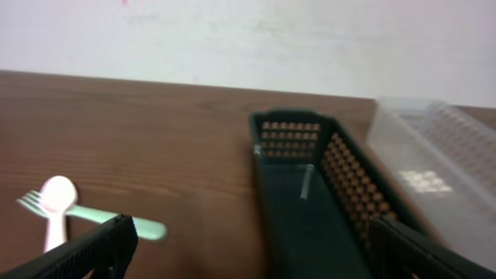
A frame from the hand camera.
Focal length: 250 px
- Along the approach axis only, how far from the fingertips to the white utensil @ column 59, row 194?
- Around 158 millimeters.
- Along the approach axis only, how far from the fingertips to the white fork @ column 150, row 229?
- Around 128 millimeters.
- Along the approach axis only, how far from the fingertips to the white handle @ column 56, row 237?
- Around 110 millimeters.
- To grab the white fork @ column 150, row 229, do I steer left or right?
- Left.
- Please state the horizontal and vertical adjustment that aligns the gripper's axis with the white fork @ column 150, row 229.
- 106 millimeters left and 132 millimeters down.
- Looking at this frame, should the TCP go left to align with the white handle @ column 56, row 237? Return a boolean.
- True
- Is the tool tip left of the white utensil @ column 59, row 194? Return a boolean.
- False
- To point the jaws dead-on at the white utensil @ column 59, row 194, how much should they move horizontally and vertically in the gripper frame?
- 218 millimeters left and 109 millimeters down.
